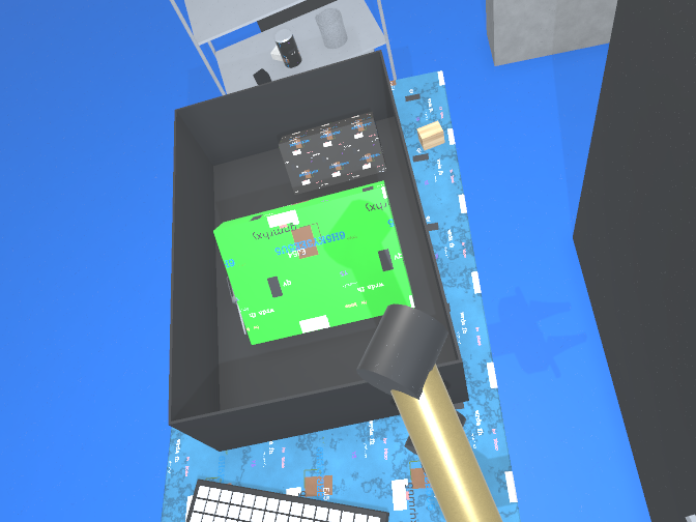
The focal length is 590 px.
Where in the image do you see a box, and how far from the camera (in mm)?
(315, 263), 915 mm

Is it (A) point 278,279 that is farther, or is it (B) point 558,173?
(B) point 558,173

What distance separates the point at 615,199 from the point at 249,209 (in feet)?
2.66

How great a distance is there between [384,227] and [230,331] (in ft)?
1.13

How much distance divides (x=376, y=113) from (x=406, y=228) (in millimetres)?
272

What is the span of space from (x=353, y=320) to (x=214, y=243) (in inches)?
13.84

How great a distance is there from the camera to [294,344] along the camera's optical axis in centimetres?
98.9

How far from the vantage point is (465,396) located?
86.0cm

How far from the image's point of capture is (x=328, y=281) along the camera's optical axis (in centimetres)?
92.3

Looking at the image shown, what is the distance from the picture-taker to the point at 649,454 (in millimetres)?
1357

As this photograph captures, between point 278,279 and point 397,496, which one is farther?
point 278,279

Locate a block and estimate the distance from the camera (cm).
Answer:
(431, 136), 110.5 cm

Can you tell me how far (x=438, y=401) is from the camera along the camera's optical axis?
1.483 ft

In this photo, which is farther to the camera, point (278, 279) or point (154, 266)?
point (154, 266)

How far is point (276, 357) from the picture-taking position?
3.231ft

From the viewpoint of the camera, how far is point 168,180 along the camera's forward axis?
2365 millimetres

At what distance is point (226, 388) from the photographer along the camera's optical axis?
0.98 metres

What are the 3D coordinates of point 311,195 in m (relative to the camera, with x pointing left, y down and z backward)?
(0.072, -0.128, -1.139)

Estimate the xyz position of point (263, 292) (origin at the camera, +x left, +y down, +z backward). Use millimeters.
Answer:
(135, 50, -933)
